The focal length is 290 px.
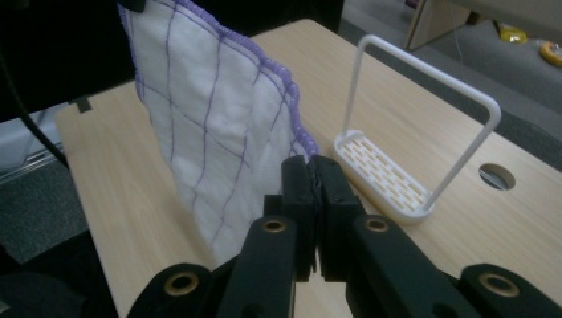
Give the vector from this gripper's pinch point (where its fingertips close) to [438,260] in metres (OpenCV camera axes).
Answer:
(0.183, 0.117, 0.236)

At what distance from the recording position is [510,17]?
128.6 centimetres

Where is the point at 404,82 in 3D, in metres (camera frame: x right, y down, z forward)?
(0.243, -0.149, 0.561)

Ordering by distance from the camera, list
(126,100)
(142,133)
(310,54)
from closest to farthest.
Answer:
1. (142,133)
2. (126,100)
3. (310,54)

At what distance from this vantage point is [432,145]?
0.46 metres

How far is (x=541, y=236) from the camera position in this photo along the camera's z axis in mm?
366

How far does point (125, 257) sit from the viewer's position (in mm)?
350

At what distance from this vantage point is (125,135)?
0.47 metres

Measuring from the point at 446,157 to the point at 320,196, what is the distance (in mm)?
435

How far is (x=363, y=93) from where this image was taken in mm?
542

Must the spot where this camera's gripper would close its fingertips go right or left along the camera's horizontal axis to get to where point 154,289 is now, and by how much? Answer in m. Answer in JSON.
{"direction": "left", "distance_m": 0.032}

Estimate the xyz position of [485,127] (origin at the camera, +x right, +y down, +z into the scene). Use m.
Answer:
(0.182, -0.028, 0.254)

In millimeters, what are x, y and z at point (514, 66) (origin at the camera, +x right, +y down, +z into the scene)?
(1343, -528, 1637)

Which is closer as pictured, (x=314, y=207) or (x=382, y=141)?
(x=314, y=207)

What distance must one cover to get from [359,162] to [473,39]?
1943 millimetres

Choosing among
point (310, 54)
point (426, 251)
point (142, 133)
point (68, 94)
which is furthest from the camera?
point (68, 94)

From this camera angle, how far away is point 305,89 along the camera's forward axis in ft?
1.79

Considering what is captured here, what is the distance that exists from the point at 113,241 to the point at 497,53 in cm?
216.3

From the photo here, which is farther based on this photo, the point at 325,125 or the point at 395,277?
the point at 325,125

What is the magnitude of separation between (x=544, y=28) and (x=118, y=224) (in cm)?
169.5

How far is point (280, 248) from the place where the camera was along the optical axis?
62mm

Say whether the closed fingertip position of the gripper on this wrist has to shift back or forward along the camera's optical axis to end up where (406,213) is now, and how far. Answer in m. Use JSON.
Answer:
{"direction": "forward", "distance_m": 0.247}

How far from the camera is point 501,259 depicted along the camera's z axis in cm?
34.8

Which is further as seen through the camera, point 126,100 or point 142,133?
point 126,100

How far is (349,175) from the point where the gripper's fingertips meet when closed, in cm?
31.8

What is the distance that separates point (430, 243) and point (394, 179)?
0.09 metres
